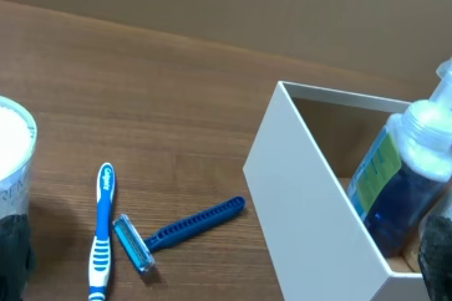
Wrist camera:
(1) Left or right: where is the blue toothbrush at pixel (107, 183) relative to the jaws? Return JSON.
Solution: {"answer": "left"}
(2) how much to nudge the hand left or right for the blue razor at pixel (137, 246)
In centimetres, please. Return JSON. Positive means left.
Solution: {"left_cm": 6}
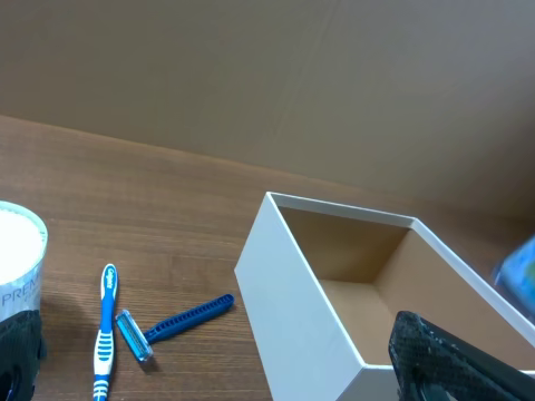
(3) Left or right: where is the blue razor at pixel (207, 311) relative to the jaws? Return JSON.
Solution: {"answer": "left"}
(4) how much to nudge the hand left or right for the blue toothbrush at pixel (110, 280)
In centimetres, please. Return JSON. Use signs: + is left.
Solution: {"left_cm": 10}
